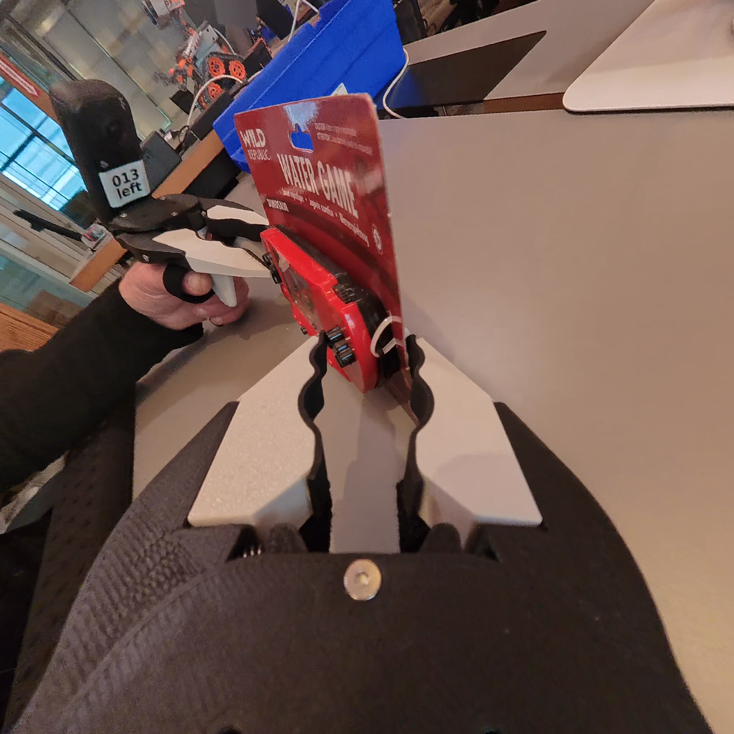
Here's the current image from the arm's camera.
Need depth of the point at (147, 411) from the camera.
37.2 cm.
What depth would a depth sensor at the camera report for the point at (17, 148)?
408.0 cm.
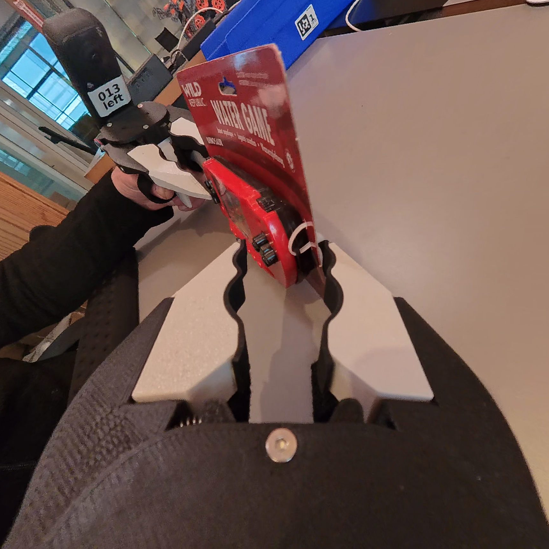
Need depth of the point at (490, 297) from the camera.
13.1 cm.
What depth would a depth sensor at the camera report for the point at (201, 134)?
21.7 cm.
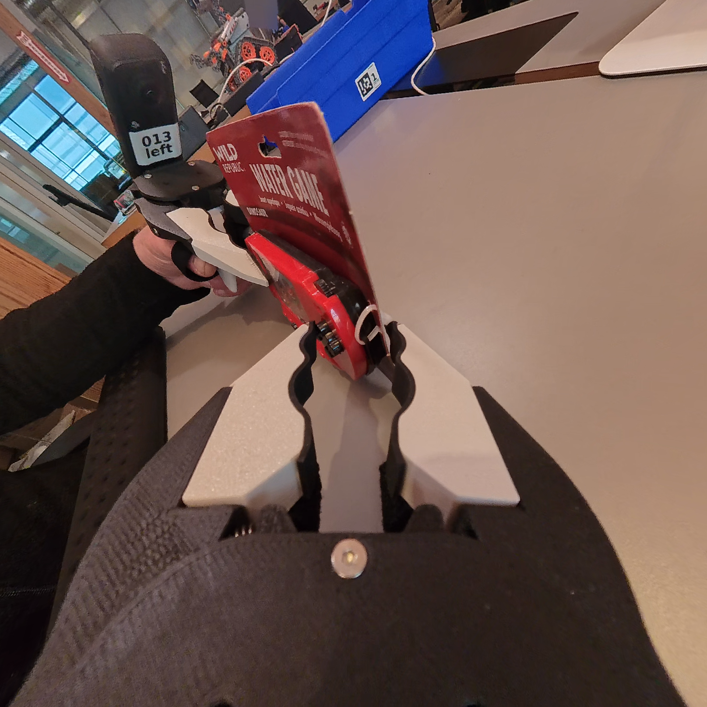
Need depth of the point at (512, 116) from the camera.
28.1 cm.
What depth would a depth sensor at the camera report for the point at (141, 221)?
66.0 cm.
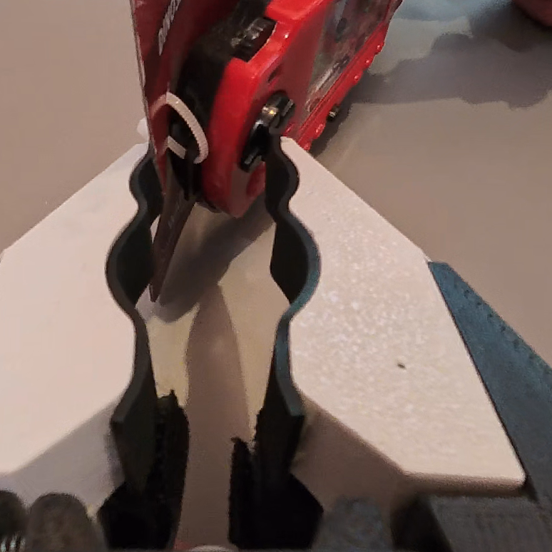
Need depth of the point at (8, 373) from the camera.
7.3 cm.
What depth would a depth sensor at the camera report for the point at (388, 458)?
6.9 cm.
